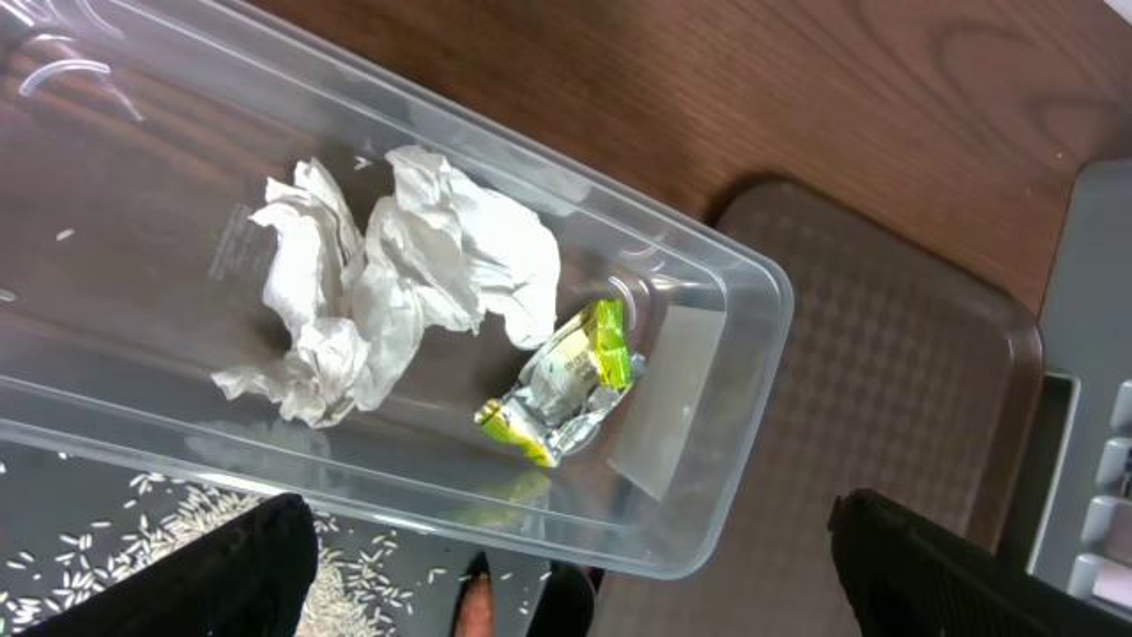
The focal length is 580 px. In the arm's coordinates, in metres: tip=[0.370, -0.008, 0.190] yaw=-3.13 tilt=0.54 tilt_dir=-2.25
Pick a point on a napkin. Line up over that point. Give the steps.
Napkin: at (407, 282)
Going straight down, the gripper lands at: (422, 370)
Offset right in the picture ≈ -0.012 m
Offset up in the picture ≈ 0.041 m
Picture right, in the arm's axes = (cos(yaw), sin(yaw)) = (cos(-3.13), sin(-3.13)) = (-1.000, -0.012)
Picture up, in the arm's axes = (-sin(yaw), cos(yaw)) = (0.012, -1.000)
Move = offset right · picture right + offset up · picture up = -0.012 · (-1.000, -0.012) + 0.041 · (0.012, -1.000) = (0.012, -0.041) m
Goal = tip + move = (0.370, -0.008) + (0.012, -0.041) = (0.382, -0.049) m
Distance to move = √(0.012² + (-0.041)²) = 0.043 m
Lined up before moving (within 0.02 m)? 0.043 ≥ 0.02, so no
